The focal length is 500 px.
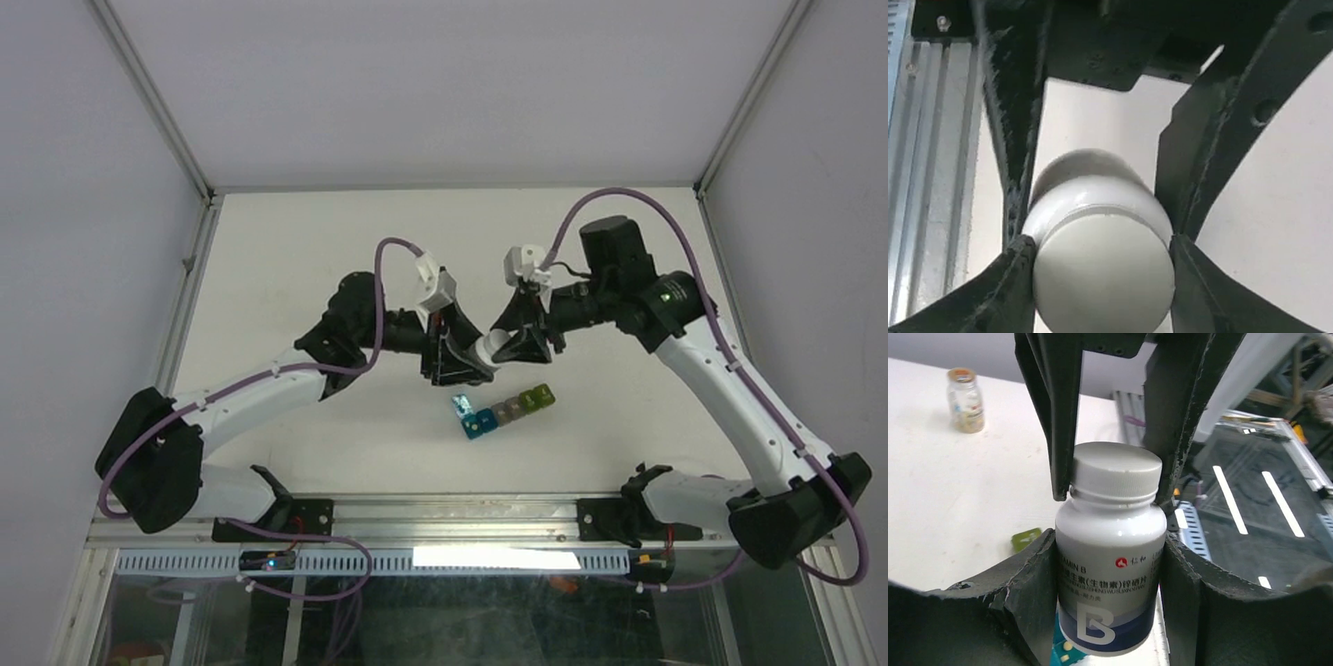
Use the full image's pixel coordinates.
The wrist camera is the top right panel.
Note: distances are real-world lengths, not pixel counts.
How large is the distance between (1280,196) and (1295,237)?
3.7 cm

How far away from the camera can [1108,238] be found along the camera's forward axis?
0.420 ft

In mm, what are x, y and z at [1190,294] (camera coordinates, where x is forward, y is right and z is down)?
(112, 18, 29)

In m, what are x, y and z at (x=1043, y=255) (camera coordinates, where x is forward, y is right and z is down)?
(0.128, -0.018, 0.023)

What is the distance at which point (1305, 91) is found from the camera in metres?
0.46

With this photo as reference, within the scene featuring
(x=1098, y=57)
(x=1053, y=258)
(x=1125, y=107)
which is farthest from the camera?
(x=1125, y=107)

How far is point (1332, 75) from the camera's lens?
46.2 centimetres

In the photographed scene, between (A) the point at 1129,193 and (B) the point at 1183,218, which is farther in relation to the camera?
(B) the point at 1183,218

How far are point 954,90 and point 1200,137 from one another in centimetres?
37.5

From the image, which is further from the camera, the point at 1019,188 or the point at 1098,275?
the point at 1019,188

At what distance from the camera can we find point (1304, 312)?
1.287 ft

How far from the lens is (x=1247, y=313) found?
0.09m

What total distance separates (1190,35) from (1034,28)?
5.5cm

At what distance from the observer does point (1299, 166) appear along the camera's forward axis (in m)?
0.43

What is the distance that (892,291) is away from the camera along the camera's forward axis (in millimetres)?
418

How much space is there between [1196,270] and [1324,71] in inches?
16.23

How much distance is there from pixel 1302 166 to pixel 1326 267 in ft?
0.29

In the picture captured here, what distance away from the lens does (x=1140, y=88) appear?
0.47 m

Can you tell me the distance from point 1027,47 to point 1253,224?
32.8 cm

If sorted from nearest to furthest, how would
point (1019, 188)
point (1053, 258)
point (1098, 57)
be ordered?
point (1053, 258)
point (1019, 188)
point (1098, 57)

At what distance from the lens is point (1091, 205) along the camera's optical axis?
0.14 metres

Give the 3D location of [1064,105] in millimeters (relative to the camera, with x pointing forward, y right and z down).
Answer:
(465, -43, -57)

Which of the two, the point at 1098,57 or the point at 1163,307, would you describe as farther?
the point at 1098,57
